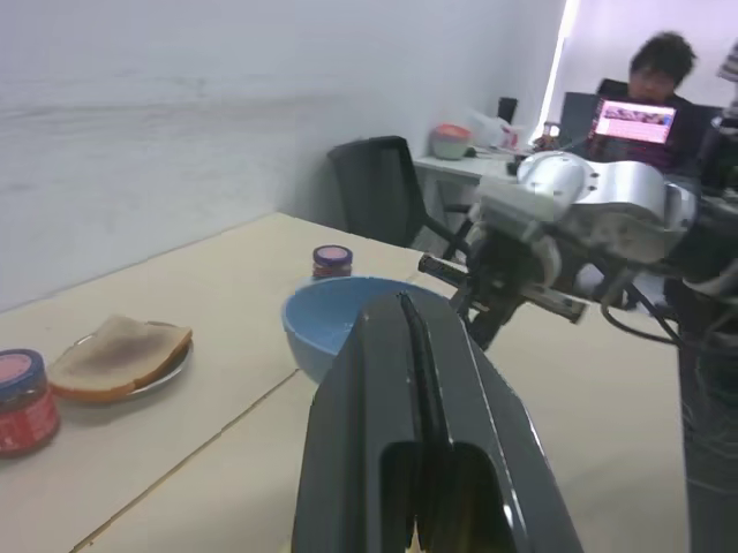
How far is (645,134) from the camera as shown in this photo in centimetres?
137.6

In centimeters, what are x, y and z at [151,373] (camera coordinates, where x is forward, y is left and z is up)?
(45.8, 22.0, -9.7)

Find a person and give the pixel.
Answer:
(649, 70)

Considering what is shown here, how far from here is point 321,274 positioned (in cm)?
62.7

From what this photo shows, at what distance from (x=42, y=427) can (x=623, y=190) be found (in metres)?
0.49

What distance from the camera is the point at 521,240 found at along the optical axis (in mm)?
293

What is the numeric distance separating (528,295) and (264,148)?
698 mm

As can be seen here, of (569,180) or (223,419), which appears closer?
(569,180)

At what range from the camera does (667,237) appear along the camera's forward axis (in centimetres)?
30.5

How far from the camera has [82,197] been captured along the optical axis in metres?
0.64

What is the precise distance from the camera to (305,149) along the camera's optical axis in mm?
967

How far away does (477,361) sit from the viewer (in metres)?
0.07

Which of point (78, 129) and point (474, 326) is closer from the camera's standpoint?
point (474, 326)

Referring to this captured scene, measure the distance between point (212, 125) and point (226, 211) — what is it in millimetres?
156

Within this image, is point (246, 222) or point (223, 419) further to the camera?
point (246, 222)

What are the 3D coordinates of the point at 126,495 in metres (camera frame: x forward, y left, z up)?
(0.358, 0.193, -0.174)

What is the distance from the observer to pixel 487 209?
11.73 inches

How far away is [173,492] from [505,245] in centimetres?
32.2

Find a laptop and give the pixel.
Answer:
(632, 119)
